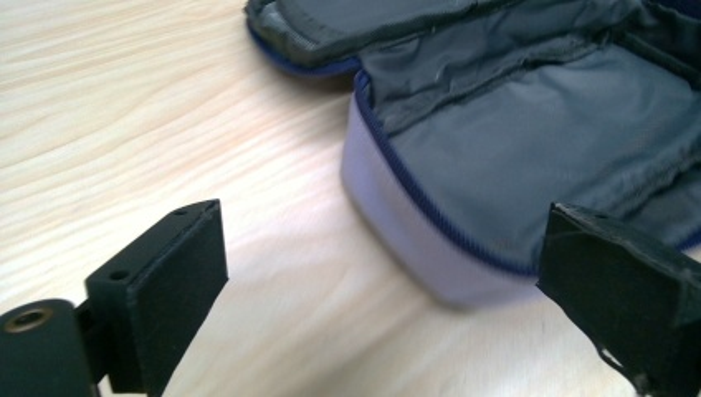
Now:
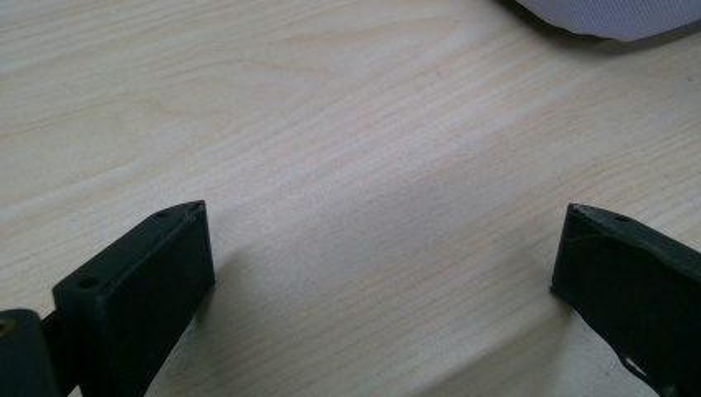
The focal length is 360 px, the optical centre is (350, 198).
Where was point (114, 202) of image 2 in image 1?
out of view
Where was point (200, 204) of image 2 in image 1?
on the gripper
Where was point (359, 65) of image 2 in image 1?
[255, 321]
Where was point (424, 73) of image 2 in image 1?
[317, 328]
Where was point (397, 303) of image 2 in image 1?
out of view
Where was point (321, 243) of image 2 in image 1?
out of view
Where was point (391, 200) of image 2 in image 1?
out of view
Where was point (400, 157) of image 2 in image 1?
out of view
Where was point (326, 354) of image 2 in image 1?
out of view
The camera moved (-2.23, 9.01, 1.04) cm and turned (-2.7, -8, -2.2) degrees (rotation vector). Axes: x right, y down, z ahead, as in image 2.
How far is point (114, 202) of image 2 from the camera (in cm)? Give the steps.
Match in image 1: out of view, so can't triangulate
Depth ≈ 11.1 cm
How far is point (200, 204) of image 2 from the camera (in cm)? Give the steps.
Match in image 1: it moves with the camera, so can't triangulate
Depth ≈ 8.3 cm
